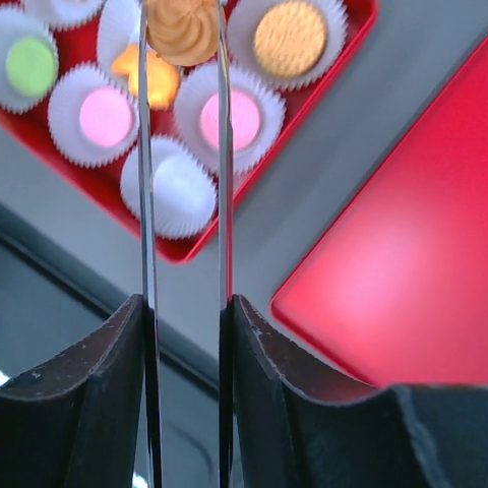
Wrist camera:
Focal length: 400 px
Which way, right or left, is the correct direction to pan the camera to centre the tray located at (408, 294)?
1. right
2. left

1

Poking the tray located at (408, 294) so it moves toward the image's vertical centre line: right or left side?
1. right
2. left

1

